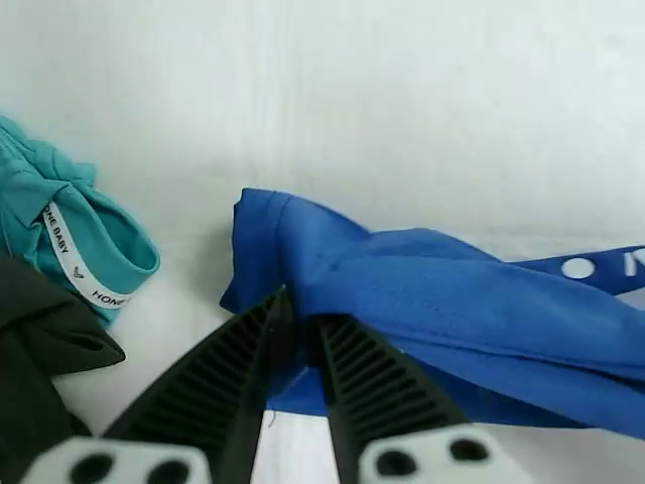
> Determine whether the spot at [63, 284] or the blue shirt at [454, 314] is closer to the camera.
The blue shirt at [454, 314].
